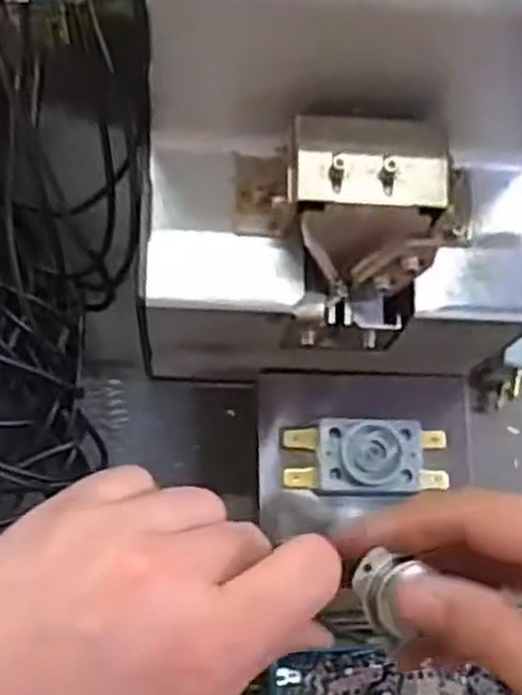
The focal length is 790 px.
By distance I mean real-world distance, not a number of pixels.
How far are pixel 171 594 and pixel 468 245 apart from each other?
0.486 ft

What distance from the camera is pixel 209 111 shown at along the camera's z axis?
0.860 feet

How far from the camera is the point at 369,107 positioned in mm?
263

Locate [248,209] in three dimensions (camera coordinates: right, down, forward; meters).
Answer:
(-0.004, -0.042, 0.260)

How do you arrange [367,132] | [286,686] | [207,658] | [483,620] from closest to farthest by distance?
[207,658] → [483,620] → [367,132] → [286,686]

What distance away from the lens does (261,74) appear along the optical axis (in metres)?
0.256

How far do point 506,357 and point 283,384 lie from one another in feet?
0.289

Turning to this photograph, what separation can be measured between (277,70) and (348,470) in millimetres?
132

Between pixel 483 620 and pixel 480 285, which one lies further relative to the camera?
pixel 480 285

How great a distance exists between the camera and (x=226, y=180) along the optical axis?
26.7 centimetres

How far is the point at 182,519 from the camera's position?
22.6 cm

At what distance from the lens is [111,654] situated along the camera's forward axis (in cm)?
18.0

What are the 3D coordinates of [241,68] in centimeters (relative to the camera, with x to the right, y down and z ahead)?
(-0.6, -8.1, 25.5)

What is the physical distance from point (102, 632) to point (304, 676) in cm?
15.5

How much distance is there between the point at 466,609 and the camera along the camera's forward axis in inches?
8.49

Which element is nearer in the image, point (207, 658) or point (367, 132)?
point (207, 658)

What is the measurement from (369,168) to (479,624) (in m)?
0.133

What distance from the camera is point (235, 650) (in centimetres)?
19.2

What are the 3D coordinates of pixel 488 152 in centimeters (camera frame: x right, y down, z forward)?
(7.2, -6.0, 27.2)

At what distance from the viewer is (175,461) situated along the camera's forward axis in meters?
0.319

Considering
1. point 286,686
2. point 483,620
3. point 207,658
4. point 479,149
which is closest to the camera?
point 207,658

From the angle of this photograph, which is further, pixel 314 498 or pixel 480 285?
pixel 314 498

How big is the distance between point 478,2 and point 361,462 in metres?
0.143
